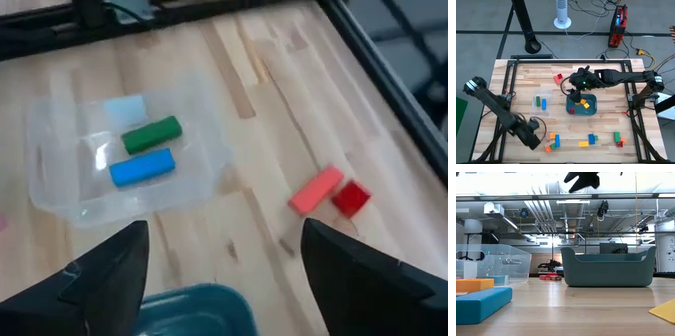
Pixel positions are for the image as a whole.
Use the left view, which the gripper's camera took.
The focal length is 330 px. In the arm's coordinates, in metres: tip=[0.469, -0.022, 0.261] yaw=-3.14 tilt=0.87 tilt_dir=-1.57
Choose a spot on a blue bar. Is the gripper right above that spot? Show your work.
Blue bar: pixel (142, 166)
Going straight down, the gripper lands at: (209, 323)
Offset right in the image ≈ -0.079 m
Offset up in the image ≈ 0.171 m
Image right, in the arm's axes = (cos(yaw), sin(yaw)) = (cos(-3.14), sin(-3.14)) = (-1.000, -0.002)
Image up, in the arm's axes = (-sin(yaw), cos(yaw)) = (0.002, -1.000)
Move = offset right * image right + offset up * image up = -0.079 * (-1.000, -0.002) + 0.171 * (0.002, -1.000) = (0.079, -0.171) m
New position = tip + move = (0.469, -0.022) + (0.079, -0.171) = (0.548, -0.193) m
Length of the move = sqrt(0.079^2 + (-0.171)^2) = 0.188 m
Lined up (within 0.02 m)? 0.188 >= 0.02, so no
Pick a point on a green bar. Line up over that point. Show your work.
Green bar: pixel (152, 133)
Going straight down, the gripper lands at: (209, 323)
Offset right in the image ≈ -0.070 m
Offset up in the image ≈ 0.217 m
Image right, in the arm's axes = (cos(yaw), sin(yaw)) = (cos(-3.14), sin(-3.14)) = (-1.000, -0.002)
Image up, in the arm's axes = (-sin(yaw), cos(yaw)) = (0.002, -1.000)
Move = offset right * image right + offset up * image up = -0.070 * (-1.000, -0.002) + 0.217 * (0.002, -1.000) = (0.070, -0.217) m
New position = tip + move = (0.469, -0.022) + (0.070, -0.217) = (0.539, -0.239) m
Length of the move = sqrt(0.070^2 + (-0.217)^2) = 0.228 m
Lined up already (within 0.02 m)? 0.228 >= 0.02, so no
